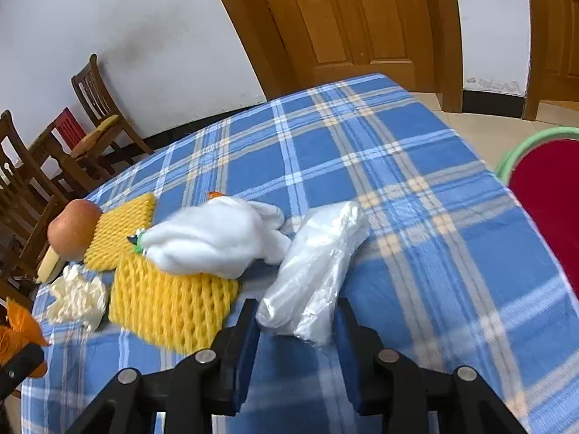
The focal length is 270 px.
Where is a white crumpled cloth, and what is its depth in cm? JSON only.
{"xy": [215, 241], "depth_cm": 12.7}
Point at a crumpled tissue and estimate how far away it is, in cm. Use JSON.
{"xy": [76, 297], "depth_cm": 15.9}
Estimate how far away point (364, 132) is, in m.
0.22
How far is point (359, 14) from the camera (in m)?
0.93
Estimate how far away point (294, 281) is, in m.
0.11
